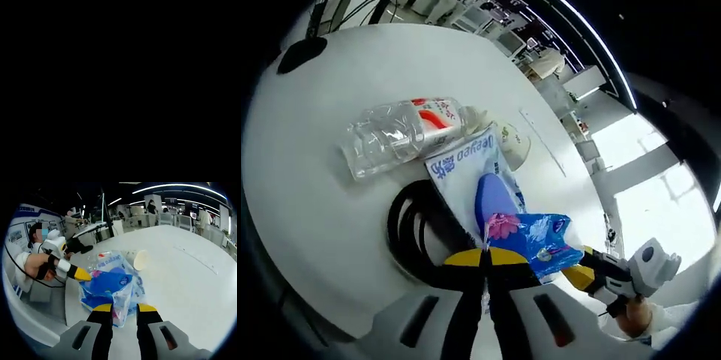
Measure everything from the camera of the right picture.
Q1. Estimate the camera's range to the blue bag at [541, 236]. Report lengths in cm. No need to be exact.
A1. Looks like 15 cm.

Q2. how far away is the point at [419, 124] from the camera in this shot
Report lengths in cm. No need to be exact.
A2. The camera is 12 cm from the point at [419, 124].

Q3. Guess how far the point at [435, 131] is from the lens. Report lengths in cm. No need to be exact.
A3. Around 13 cm.

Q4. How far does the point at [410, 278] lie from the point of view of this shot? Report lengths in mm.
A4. I'd say 111 mm.

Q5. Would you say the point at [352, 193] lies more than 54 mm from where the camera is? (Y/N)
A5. Y

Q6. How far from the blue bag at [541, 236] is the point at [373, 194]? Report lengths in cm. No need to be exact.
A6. It's about 17 cm.

